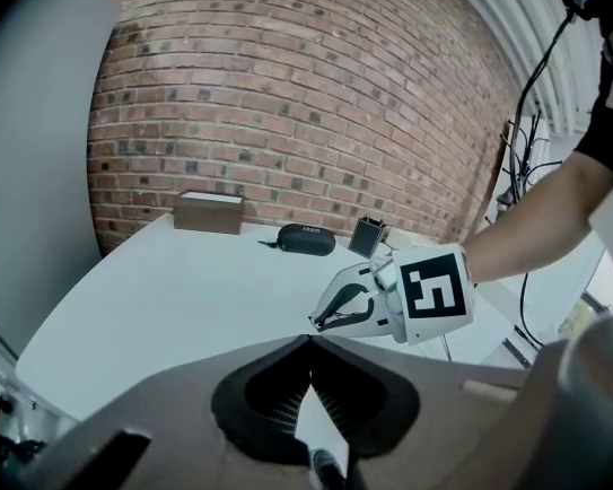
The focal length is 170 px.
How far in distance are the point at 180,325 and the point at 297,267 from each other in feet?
0.905

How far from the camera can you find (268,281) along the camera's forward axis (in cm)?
33.8

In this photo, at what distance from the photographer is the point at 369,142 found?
22.75 inches

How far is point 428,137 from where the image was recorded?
61.1 cm

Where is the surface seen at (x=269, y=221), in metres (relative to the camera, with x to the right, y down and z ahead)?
(-0.139, -0.087, 0.629)

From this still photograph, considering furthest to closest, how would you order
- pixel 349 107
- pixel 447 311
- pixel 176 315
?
pixel 349 107 → pixel 176 315 → pixel 447 311

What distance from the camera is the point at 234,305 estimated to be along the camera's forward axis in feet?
0.855

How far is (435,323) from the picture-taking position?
0.390 ft

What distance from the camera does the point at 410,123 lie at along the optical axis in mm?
569

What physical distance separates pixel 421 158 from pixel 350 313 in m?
0.779

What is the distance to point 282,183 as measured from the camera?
0.579 m

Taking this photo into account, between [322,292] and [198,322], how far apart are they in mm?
233

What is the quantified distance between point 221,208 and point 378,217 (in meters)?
0.642

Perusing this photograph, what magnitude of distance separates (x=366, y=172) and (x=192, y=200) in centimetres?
61.4

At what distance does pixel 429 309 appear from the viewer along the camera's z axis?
124mm

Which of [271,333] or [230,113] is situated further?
[230,113]

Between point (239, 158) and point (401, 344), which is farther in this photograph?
point (239, 158)

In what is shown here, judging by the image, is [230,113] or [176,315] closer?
[176,315]

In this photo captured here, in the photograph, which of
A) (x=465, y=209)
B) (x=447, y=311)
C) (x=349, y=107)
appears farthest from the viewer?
(x=465, y=209)

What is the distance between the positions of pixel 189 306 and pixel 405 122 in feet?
3.002

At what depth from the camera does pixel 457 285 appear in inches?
4.38

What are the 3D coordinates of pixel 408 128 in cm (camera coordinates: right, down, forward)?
(42.4, -49.7, 57.7)

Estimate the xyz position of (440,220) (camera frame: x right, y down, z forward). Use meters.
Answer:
(0.808, -0.153, 0.867)
